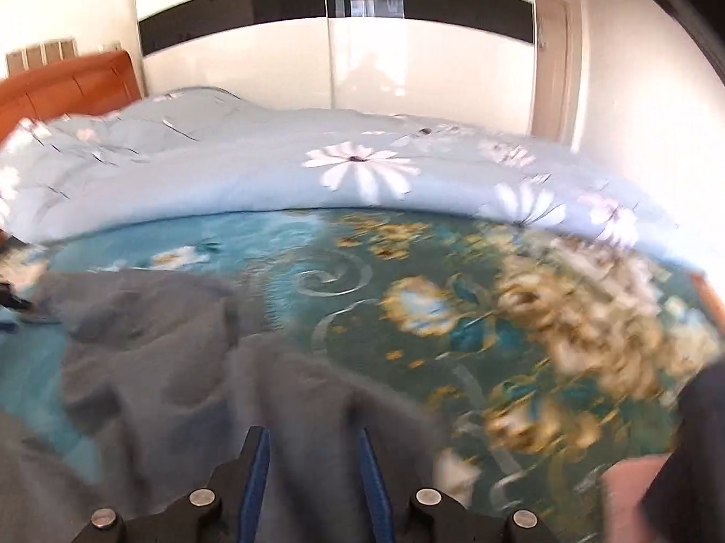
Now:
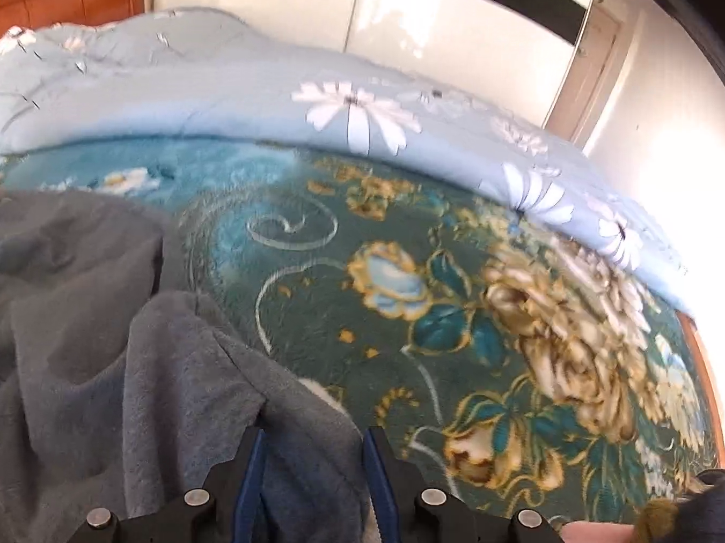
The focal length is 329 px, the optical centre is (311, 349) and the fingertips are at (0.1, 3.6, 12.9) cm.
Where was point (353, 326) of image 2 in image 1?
[397, 346]
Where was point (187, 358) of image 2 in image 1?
[278, 378]
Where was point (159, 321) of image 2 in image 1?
[254, 354]
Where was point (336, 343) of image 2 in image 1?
[387, 361]
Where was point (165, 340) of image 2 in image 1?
[262, 367]
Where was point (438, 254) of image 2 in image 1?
[456, 277]
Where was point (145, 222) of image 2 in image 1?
[207, 289]
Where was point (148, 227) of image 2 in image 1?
[212, 293]
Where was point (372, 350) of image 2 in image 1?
[416, 362]
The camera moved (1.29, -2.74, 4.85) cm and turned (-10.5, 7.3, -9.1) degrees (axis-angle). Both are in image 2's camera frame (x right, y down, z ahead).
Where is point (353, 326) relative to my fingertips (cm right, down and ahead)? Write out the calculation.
In image 1: (397, 346)
Lens distortion: small
With the camera's turn undone = (397, 346) rotated by (10.5, -7.3, 9.1) degrees = (359, 296)
Parallax in y = 296 - 326 = -30 px
Pixels from centre = 296 - 349 = -53 px
Depth = (focal length * move down - pixels from centre * move ahead) / parallax = (329 * (-2.74) - (-53) * 4.85) / (-30) = (-901.46 - (-257.05)) / (-30) = -644.41 / (-30) = 21.5 cm
Right of the camera = (x - centre x) * depth / focal length = (353 - 311) * 21.5 / 329 = 2.7 cm
Down from the camera = (y - centre y) * depth / focal length = (326 - 349) * 21.5 / 329 = -1.5 cm
From the fingertips = (right, down, depth) - fingertips = (2.7, -1.5, 21.5) - (0.1, 3.6, 12.9) = (2.6, -5.1, 8.6) cm
Would closing now pinch that exact spot? no
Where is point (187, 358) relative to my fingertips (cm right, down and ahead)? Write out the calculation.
In image 1: (278, 378)
Lens distortion: too large to triangulate
Depth: about 13.5 cm
Right of the camera: about -5.3 cm
Down from the camera: about 0.4 cm
From the fingertips = (right, down, depth) - fingertips = (-5.3, 0.4, 13.5) - (0.1, 3.6, 12.9) = (-5.4, -3.2, 0.6) cm
Would closing now pinch that exact spot? no
